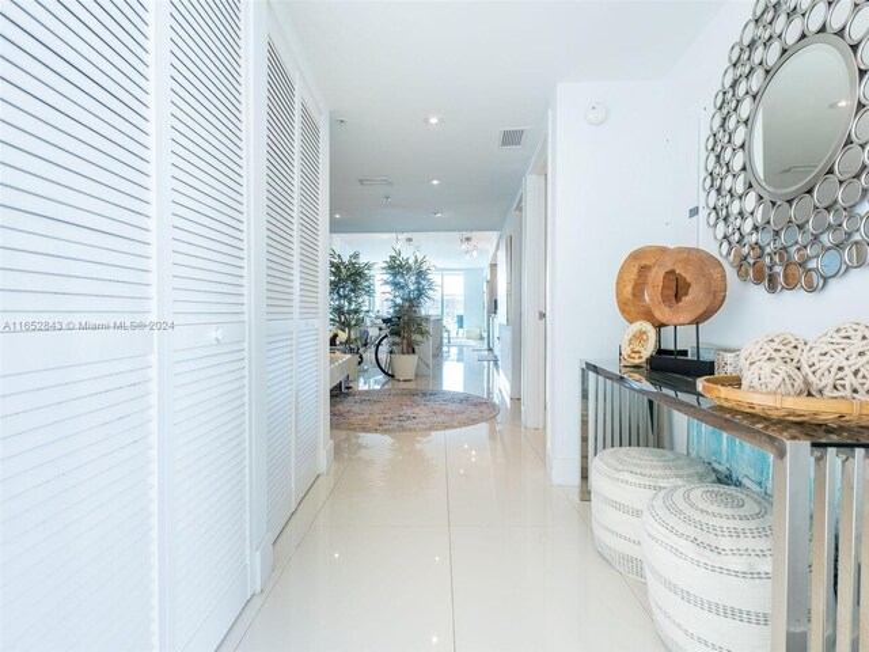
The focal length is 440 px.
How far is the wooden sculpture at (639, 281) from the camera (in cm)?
213.3
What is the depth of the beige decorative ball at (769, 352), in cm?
109.5
